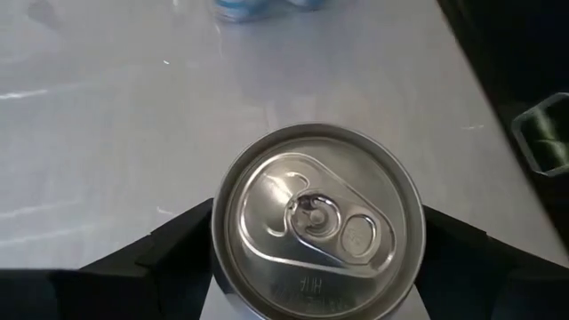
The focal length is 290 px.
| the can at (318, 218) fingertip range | 0.029m. |
